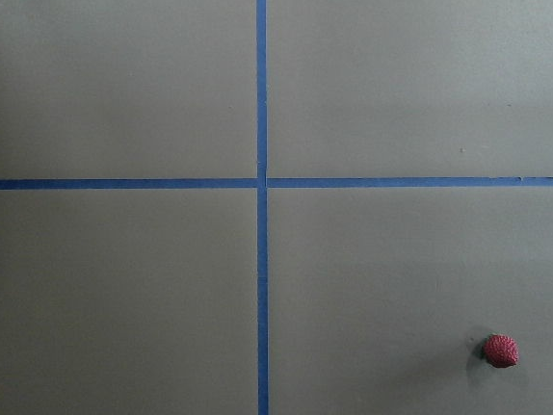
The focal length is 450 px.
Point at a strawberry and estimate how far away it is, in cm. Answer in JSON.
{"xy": [501, 353], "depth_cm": 41.5}
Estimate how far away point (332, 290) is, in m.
0.445
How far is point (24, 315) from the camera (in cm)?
43.3
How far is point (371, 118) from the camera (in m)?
0.463
